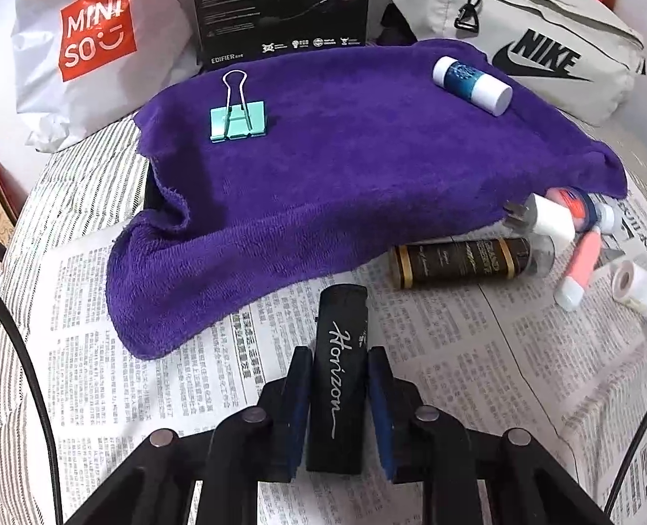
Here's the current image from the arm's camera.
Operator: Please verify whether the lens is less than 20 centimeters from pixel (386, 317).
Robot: yes
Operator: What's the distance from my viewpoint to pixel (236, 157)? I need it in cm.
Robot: 19.6 centimeters
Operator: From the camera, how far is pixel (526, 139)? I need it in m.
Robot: 0.216 meters
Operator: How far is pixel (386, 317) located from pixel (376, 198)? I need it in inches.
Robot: 2.1 inches
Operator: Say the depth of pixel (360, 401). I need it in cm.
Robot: 10.4 centimeters
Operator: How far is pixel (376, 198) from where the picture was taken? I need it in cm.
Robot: 12.7 centimeters
